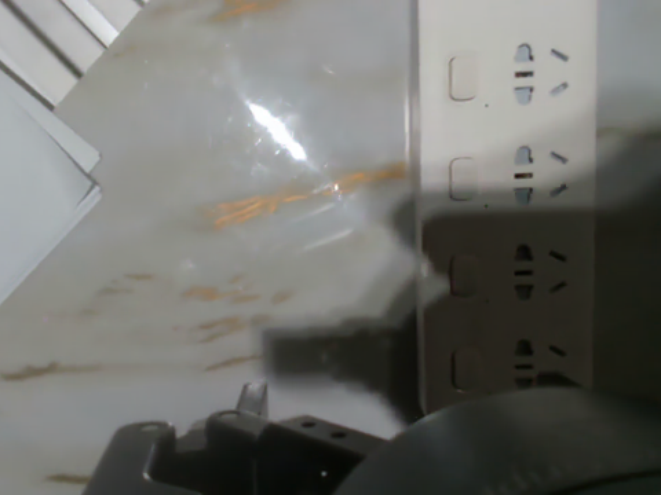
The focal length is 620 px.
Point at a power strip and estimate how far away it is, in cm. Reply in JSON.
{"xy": [503, 90], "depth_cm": 26.4}
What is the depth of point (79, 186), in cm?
30.8
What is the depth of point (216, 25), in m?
0.297
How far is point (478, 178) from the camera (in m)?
0.269
